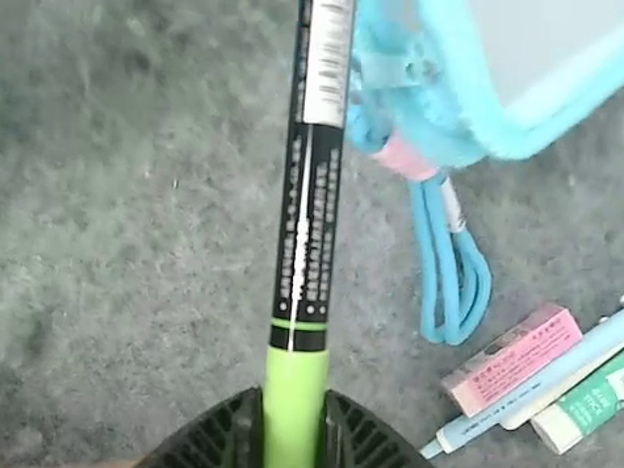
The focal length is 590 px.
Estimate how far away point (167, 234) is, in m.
0.229
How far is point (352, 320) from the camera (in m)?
0.246
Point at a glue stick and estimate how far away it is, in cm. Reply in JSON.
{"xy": [620, 380], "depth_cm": 25.0}
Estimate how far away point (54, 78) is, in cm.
21.3
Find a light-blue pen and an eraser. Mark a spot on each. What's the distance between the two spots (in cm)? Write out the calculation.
Light-blue pen: pixel (610, 335), depth ≈ 25.2 cm
Eraser: pixel (510, 359), depth ≈ 24.4 cm
Offset across the image ≈ 4.5 cm
Depth offset = 25.2 - 24.4 = 0.8 cm
Total distance = sqrt(offset across the image^2 + depth offset^2) = sqrt(4.5^2 + 0.8^2) = 4.6 cm
